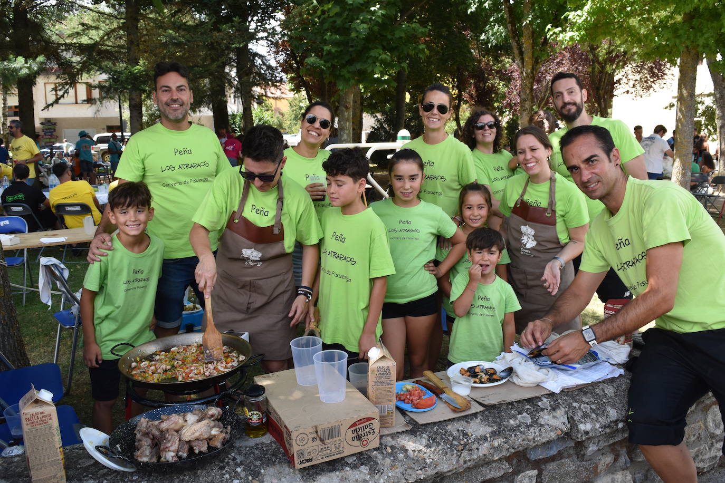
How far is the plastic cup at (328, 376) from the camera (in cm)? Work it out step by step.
Edges: (330, 349), (330, 403)
Physical size ≈ 22.8 cm
Apparent size = 403 - 349 = 54 px
Focal length ≈ 540 px
Distance = focal length * physical size / apparent size = 540 * 22.8 / 54 = 228.0 cm
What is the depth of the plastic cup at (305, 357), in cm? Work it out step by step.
Edges: (306, 335), (306, 385)
Physical size ≈ 23.1 cm
Apparent size = 385 - 335 = 50 px
Distance = focal length * physical size / apparent size = 540 * 23.1 / 50 = 249.5 cm
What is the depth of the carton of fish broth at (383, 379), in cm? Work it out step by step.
Edges: (380, 342), (380, 427)
Physical size ≈ 36.9 cm
Apparent size = 427 - 342 = 85 px
Distance = focal length * physical size / apparent size = 540 * 36.9 / 85 = 234.4 cm
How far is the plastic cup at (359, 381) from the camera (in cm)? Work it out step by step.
Edges: (365, 361), (364, 395)
Physical size ≈ 16.3 cm
Apparent size = sqrt((365 - 364)^2 + (395 - 361)^2) = 34 px
Distance = focal length * physical size / apparent size = 540 * 16.3 / 34 = 258.9 cm
